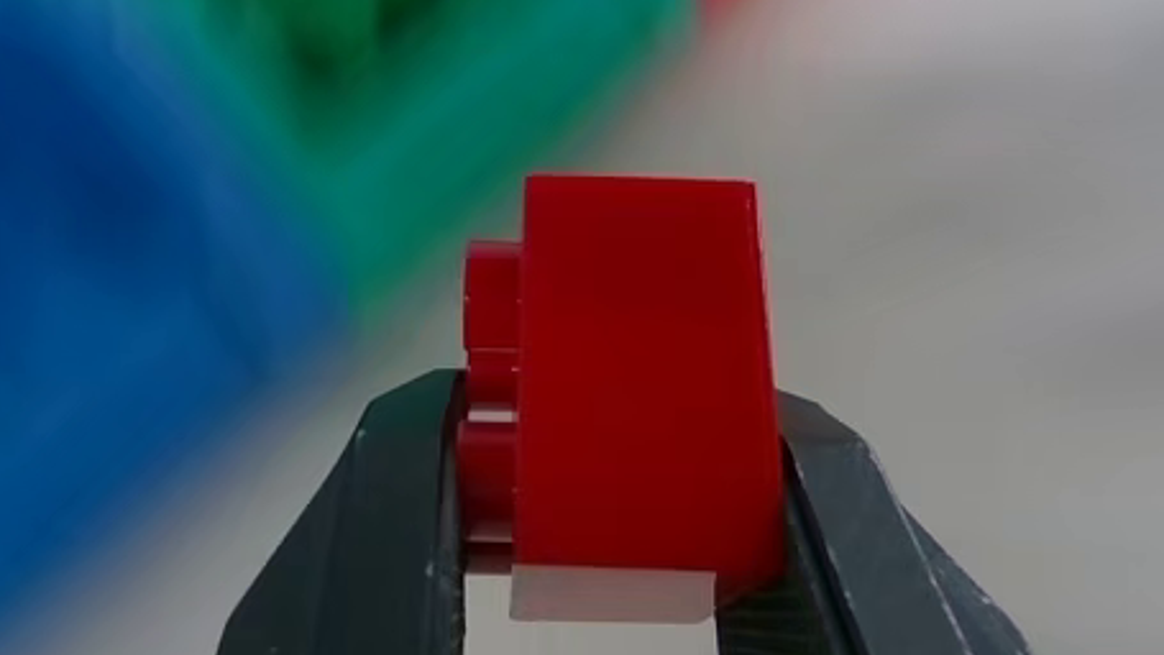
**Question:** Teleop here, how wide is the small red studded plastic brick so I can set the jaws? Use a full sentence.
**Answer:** The real width of the small red studded plastic brick is roughly 2.6 cm.

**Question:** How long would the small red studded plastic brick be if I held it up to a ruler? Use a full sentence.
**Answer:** Based on the photo, the length of the small red studded plastic brick is estimated at 3.6 cm.

